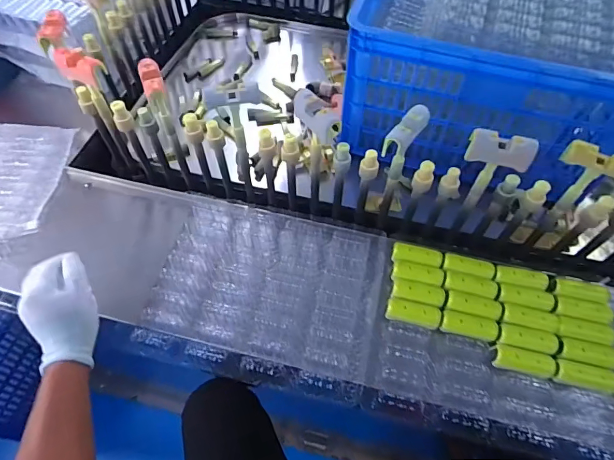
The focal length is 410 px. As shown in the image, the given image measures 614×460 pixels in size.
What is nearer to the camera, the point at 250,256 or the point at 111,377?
the point at 250,256

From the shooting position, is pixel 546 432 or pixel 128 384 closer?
pixel 546 432

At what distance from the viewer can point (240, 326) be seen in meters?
0.619

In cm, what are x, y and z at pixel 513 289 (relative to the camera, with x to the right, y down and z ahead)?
(31.6, 9.1, 62.1)

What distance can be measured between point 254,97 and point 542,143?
49.7cm

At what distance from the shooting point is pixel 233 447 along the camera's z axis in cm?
71.2

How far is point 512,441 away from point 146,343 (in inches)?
20.02

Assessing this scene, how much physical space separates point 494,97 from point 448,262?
0.272 metres

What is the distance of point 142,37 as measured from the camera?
2.860 feet

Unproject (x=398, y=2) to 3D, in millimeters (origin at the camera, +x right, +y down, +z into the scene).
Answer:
(166, -414, 731)

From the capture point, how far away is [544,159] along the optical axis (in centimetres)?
70.5

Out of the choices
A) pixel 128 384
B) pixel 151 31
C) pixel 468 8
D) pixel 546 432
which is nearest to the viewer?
pixel 546 432

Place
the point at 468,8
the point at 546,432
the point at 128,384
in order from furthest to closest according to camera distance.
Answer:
1. the point at 128,384
2. the point at 468,8
3. the point at 546,432

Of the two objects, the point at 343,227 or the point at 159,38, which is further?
the point at 159,38

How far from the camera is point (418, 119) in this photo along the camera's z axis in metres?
0.502

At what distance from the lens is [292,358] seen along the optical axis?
23.39 inches

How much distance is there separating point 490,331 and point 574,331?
0.395 ft

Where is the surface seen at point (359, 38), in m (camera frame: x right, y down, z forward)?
(0.082, -0.296, 0.623)

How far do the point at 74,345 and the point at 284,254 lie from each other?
323mm

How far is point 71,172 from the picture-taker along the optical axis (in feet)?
2.579

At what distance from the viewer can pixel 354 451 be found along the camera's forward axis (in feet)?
4.251

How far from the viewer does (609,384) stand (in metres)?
0.543

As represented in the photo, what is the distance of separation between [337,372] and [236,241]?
0.270 metres
